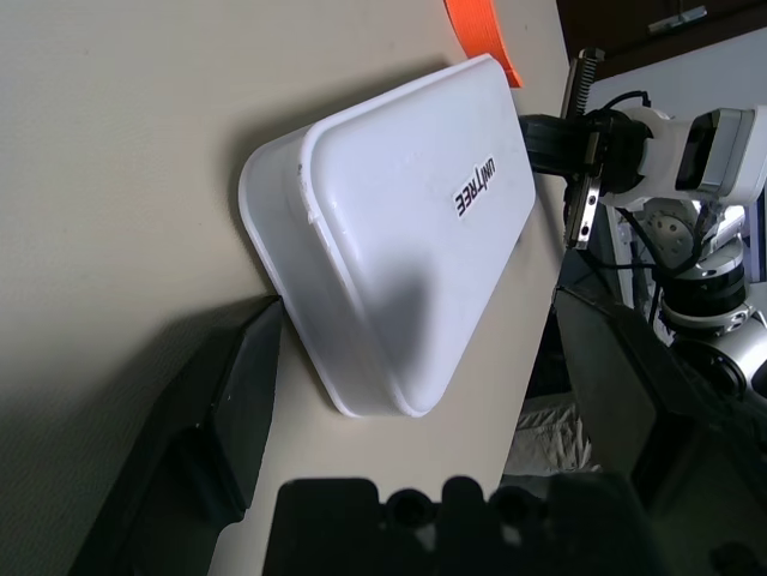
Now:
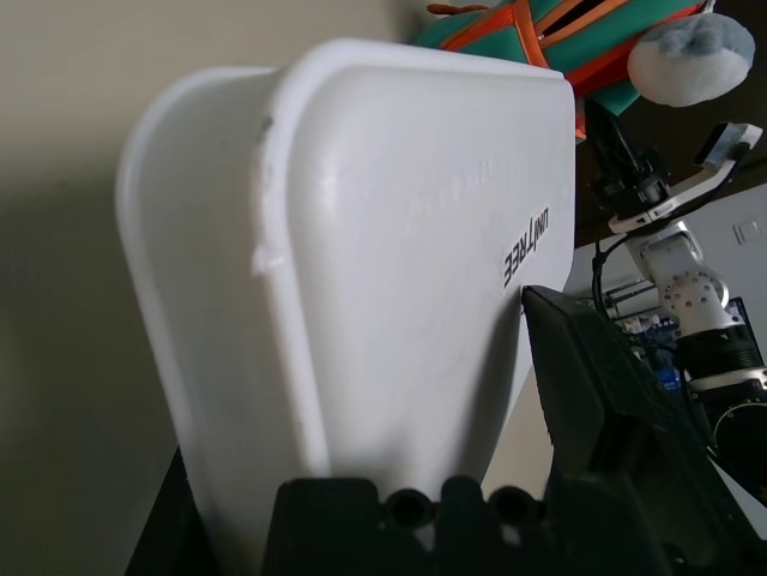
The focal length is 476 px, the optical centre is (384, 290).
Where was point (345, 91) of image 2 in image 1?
moved
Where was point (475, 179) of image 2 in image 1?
moved
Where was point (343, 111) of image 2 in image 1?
moved
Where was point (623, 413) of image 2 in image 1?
on the gripper
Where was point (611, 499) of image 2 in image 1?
on the gripper
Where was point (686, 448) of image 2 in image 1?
on the gripper
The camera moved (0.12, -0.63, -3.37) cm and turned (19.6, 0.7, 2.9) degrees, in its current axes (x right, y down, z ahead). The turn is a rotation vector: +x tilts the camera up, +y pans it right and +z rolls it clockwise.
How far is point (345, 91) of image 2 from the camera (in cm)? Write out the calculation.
In image 1: it moved, so can't triangulate
Estimated depth: about 6.5 cm
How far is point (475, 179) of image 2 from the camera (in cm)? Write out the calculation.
In image 1: it moved, so can't triangulate
Estimated depth: about 10.0 cm
